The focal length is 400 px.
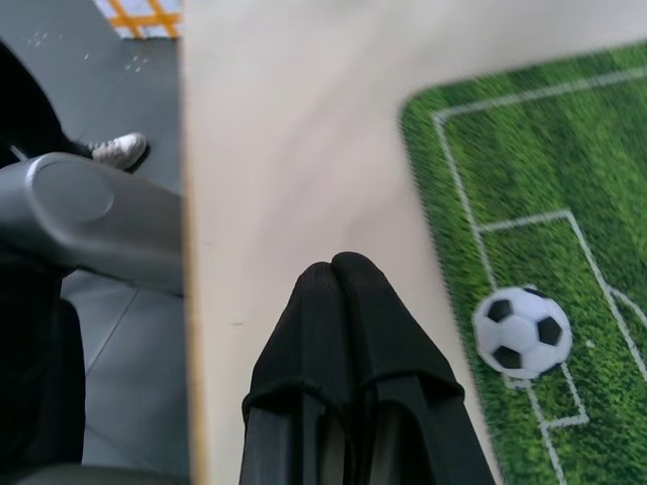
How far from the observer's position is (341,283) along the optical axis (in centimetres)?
8.1

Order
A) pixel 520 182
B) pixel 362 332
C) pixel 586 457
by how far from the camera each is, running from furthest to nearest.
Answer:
pixel 520 182, pixel 586 457, pixel 362 332

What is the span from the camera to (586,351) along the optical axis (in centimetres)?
11.0

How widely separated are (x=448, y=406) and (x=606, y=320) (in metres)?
0.080

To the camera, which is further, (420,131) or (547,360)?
(420,131)

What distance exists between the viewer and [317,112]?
163mm

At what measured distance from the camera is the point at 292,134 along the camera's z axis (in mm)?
162

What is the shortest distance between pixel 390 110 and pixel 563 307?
9.2 centimetres

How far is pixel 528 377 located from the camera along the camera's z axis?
10.8 centimetres

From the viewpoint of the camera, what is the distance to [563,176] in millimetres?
130

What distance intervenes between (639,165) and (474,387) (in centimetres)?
9.0

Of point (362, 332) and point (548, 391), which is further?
point (548, 391)

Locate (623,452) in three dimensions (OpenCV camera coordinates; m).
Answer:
(0.076, 0.053, 0.099)

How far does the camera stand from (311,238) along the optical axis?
0.466ft

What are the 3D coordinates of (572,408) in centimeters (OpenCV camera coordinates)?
(6.8, 4.5, 10.5)

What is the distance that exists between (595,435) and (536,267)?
4.7 centimetres

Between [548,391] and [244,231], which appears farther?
[244,231]

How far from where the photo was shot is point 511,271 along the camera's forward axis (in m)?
0.122

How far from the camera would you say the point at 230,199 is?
0.508 feet

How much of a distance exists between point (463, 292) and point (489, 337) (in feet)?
0.054

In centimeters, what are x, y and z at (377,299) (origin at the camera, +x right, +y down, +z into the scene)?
(1.1, 1.1, 7.4)

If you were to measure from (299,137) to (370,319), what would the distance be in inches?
4.28

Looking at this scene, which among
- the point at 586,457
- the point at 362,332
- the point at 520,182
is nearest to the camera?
the point at 362,332
